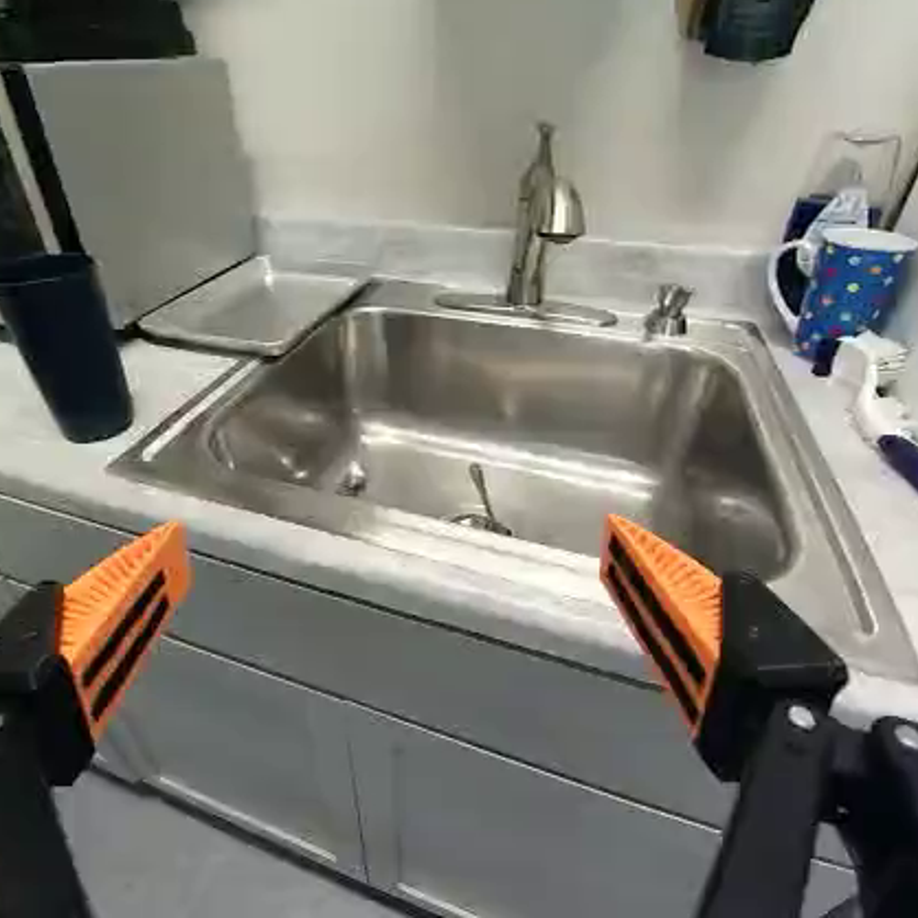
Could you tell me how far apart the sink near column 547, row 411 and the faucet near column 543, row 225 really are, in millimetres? About 324 mm
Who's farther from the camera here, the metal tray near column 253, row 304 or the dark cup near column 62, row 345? The metal tray
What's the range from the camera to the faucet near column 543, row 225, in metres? About 0.521 m
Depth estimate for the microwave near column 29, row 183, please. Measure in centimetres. About 54.1 cm
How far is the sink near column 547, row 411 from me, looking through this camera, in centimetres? About 77.5 cm
